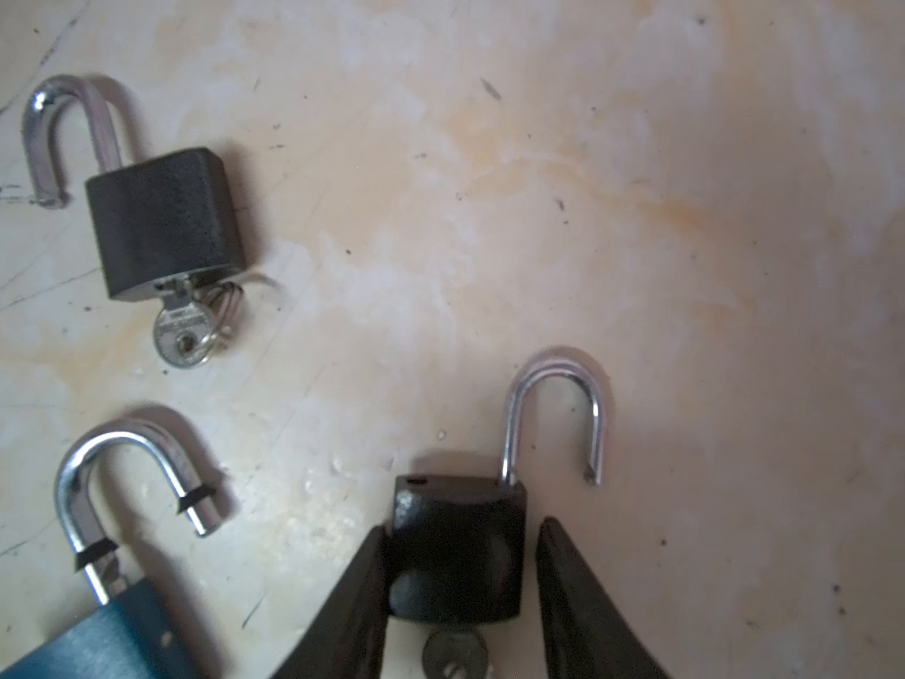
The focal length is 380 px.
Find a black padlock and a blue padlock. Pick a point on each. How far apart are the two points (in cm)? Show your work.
Black padlock: pixel (168, 244), depth ≈ 9.0 cm
Blue padlock: pixel (123, 642), depth ≈ 8.8 cm
Difference across the image ≈ 8.7 cm
Depth difference = 9.0 - 8.8 = 0.2 cm
Straight-line distance = sqrt(difference across the image^2 + depth difference^2) = sqrt(8.7^2 + 0.2^2) = 8.7 cm
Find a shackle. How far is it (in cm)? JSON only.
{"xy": [78, 519], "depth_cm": 9.4}
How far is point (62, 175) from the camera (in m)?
0.10
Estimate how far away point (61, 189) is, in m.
0.10
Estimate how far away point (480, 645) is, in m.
0.09
